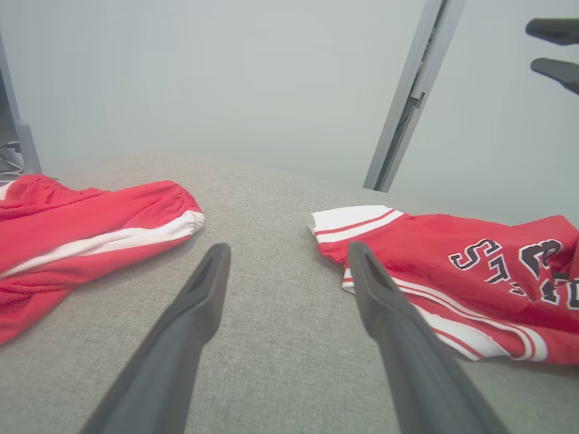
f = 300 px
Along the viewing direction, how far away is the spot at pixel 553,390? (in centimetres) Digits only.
20
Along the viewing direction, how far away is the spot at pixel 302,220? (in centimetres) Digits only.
34
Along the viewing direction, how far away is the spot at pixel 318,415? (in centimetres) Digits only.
17
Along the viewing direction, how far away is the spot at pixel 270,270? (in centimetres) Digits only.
26
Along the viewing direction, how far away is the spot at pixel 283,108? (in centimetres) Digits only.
71
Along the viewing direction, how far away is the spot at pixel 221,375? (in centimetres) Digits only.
18
